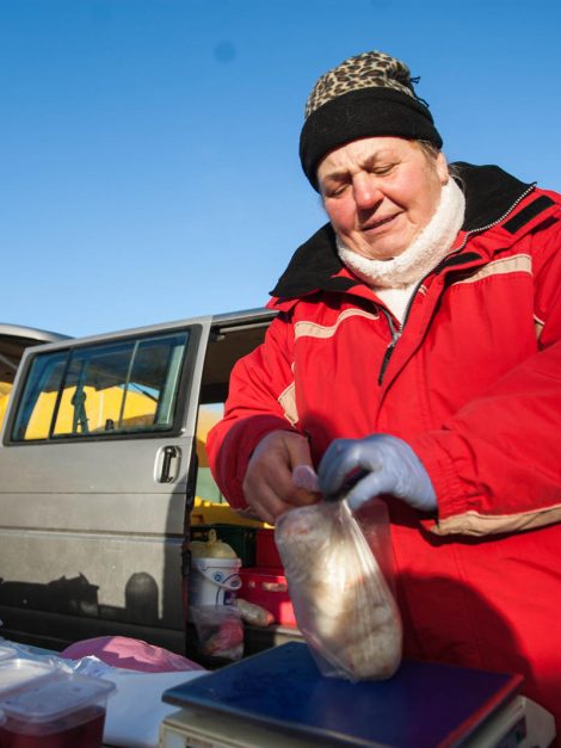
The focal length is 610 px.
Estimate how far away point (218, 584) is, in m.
3.47
